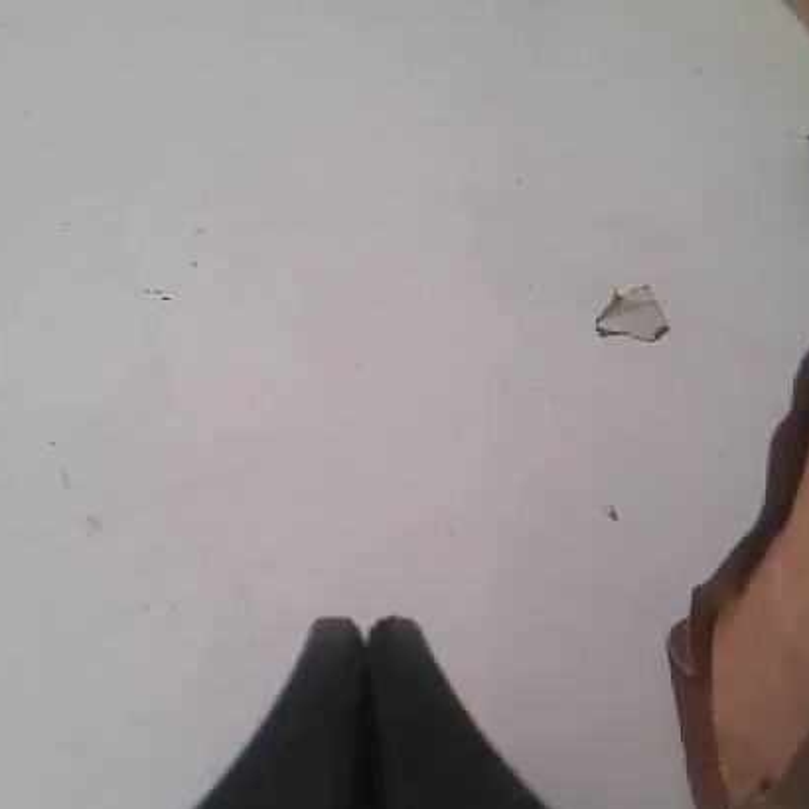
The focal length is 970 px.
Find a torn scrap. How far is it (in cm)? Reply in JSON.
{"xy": [632, 310], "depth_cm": 29.3}
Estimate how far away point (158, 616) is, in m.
0.23
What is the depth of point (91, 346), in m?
0.28
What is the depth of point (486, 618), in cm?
23.2
